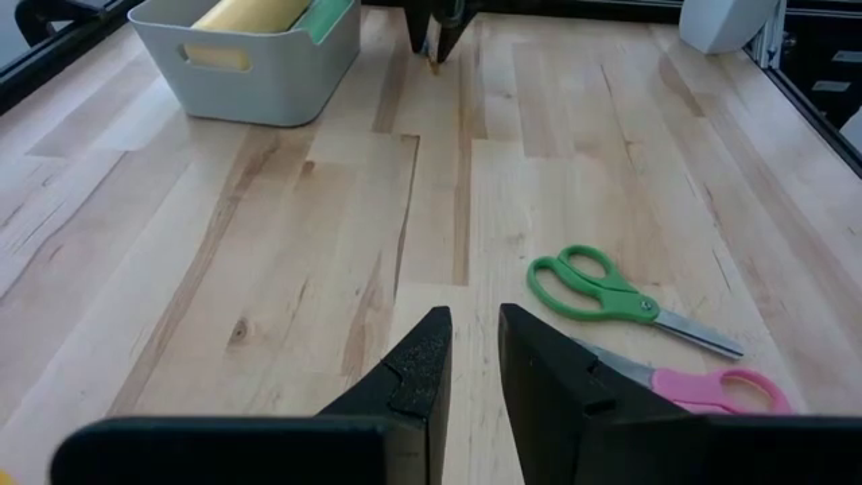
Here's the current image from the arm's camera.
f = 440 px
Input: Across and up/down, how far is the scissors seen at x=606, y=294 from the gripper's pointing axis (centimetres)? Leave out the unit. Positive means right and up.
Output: [9.3, -6.1]
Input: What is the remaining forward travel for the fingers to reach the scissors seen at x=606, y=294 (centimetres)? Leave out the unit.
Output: 14.0
